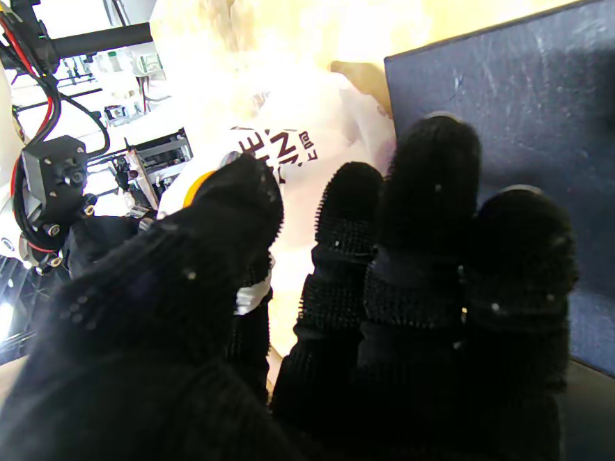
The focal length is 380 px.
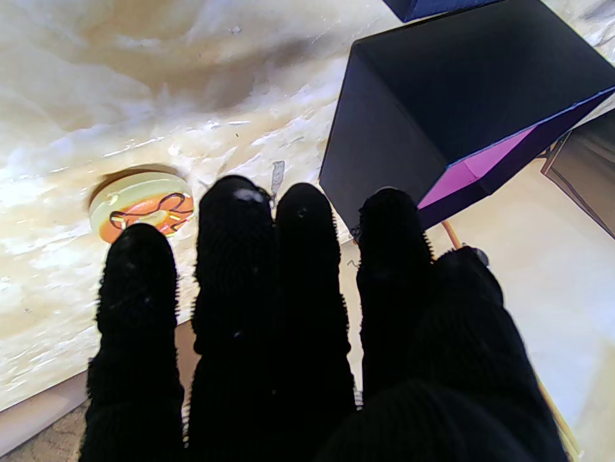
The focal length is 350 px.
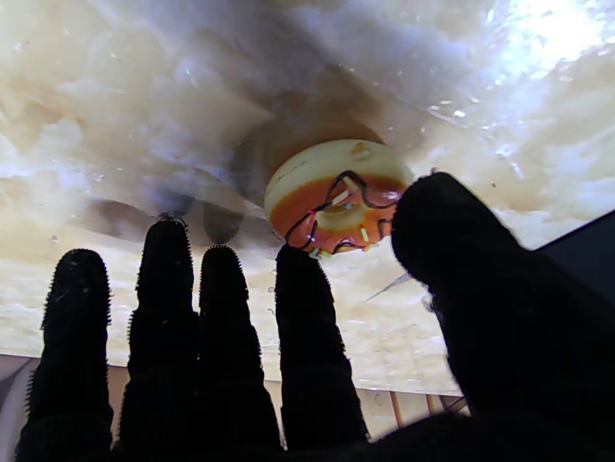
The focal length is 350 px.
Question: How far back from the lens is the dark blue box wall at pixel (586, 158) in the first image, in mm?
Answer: 125 mm

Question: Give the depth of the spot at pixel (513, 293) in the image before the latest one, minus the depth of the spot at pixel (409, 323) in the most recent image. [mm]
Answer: 256 mm

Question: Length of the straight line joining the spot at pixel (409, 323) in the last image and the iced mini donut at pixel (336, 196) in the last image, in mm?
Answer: 201 mm

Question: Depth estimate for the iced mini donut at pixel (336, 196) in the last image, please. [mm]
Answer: 103 mm

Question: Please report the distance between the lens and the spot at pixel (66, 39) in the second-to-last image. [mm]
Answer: 106 mm

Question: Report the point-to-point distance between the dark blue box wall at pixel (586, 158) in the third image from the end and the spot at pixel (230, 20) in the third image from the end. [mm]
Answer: 365 mm

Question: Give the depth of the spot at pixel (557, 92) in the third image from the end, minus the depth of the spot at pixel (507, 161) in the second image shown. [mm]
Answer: -124 mm

